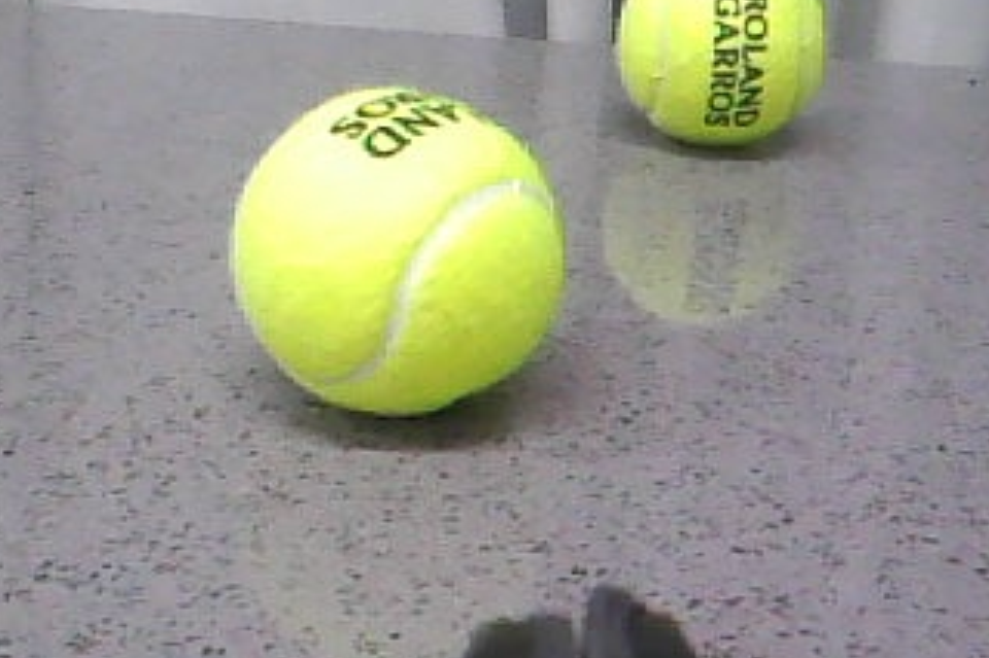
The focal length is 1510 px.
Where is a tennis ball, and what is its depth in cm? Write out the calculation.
Pixel: (397, 245)
Edge pixels: (248, 322), (541, 176)
Apparent span = sqrt((541 - 248)^2 + (322 - 176)^2) = 327 px
Real span ≈ 6.6 cm
Distance = focal length * real span / apparent span = 1510 * 6.6 / 327 = 30.5 cm
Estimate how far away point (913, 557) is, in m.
0.287
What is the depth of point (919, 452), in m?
0.326
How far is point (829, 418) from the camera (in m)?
0.338
